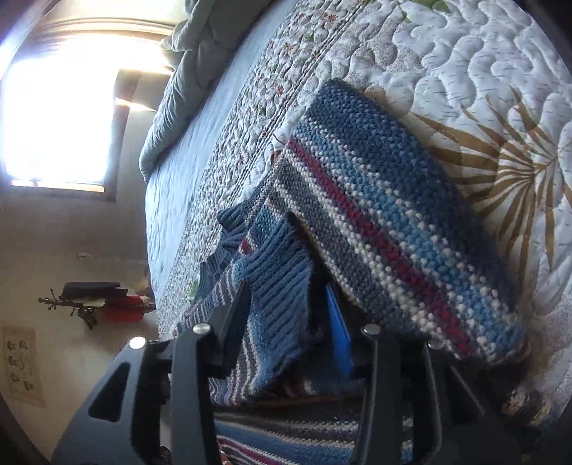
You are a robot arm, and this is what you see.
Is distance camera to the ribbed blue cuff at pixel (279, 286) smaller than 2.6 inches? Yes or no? no
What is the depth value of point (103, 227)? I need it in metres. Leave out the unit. 1.717
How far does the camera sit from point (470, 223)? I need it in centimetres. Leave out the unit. 5.4
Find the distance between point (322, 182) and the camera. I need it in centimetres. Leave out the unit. 11.1
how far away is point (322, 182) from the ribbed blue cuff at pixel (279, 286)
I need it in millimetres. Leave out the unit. 66
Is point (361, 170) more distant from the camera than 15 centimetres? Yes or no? no
